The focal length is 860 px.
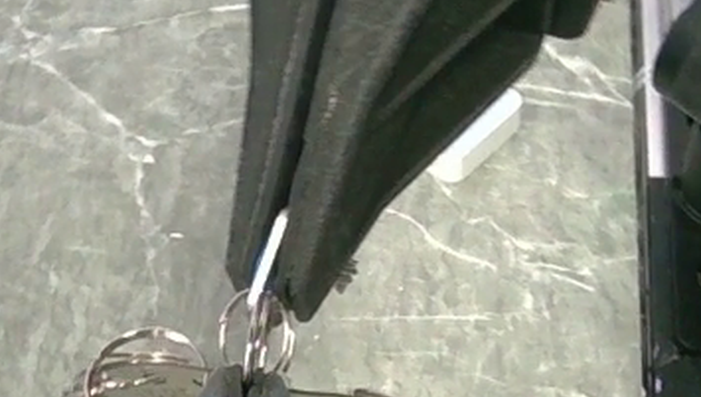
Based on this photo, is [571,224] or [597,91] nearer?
[571,224]

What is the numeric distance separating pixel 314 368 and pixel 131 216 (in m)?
0.176

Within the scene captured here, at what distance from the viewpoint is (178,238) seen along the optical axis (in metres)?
0.543

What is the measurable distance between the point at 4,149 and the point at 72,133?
0.053 meters

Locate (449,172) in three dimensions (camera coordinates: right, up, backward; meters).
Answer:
(0.060, 0.015, -0.536)

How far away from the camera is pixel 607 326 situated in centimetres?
46.3

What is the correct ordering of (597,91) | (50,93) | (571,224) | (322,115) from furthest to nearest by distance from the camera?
(50,93) → (597,91) → (571,224) → (322,115)

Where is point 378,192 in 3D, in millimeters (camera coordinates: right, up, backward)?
(5, 1, -165)

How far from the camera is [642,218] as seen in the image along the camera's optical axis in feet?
1.670

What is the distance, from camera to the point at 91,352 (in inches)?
19.62

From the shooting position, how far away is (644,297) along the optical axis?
474 millimetres

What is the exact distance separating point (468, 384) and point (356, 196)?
12.54 inches

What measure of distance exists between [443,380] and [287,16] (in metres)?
0.341

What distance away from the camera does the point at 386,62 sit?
13.9cm

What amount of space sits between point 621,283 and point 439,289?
0.099 meters

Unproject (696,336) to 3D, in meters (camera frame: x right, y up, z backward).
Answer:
(0.176, -0.071, -0.444)

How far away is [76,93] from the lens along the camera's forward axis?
0.648 m

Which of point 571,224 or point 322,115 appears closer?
point 322,115

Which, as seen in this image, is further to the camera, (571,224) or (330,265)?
(571,224)

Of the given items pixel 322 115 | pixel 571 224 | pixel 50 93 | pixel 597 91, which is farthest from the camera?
pixel 50 93

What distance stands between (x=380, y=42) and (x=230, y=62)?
20.40 inches

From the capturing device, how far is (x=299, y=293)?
5.99 inches

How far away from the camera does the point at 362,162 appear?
0.152 metres
